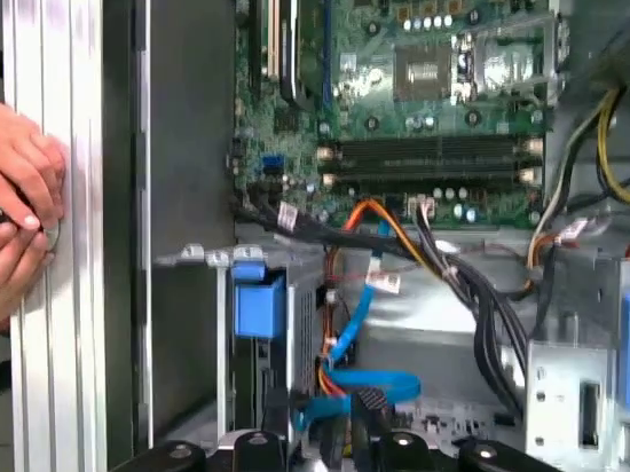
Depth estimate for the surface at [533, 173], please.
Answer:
31.7 centimetres.
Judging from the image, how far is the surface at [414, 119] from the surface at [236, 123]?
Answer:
15.0 centimetres.
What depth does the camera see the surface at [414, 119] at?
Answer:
35.3 centimetres.
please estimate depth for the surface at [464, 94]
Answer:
34.1 centimetres.
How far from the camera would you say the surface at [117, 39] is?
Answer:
24.2 centimetres.
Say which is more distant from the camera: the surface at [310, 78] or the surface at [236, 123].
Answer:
The surface at [236, 123].
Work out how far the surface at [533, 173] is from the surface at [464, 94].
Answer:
7.7 centimetres.
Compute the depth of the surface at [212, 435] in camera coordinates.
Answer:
28.1 centimetres.
